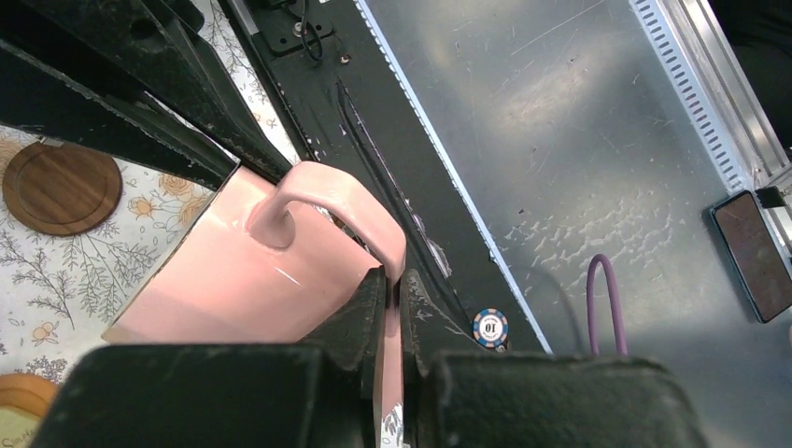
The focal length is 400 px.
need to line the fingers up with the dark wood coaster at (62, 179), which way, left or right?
left

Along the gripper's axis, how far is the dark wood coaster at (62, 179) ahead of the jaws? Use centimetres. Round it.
18

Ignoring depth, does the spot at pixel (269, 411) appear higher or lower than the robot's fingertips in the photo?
lower

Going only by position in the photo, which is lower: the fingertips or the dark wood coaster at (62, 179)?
the fingertips

